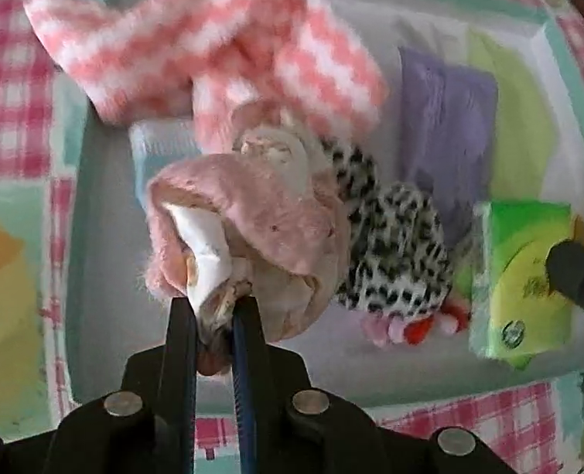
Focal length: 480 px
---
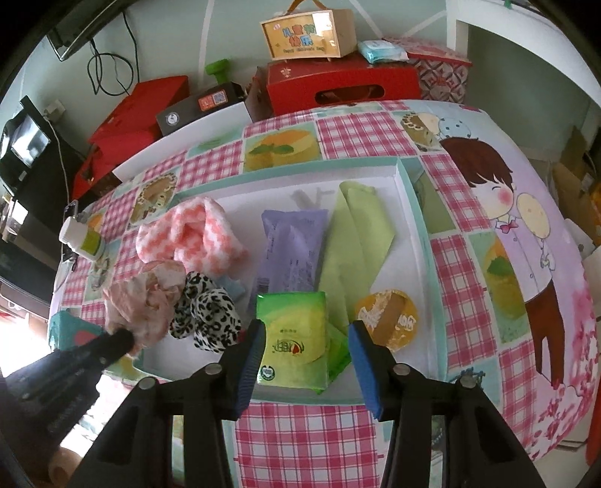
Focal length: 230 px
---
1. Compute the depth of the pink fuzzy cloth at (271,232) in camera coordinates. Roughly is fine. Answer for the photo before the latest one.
12 cm.
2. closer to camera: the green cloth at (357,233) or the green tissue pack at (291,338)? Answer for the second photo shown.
The green tissue pack.
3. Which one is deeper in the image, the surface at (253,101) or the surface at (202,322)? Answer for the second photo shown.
The surface at (253,101).
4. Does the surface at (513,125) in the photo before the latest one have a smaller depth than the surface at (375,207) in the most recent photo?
No.
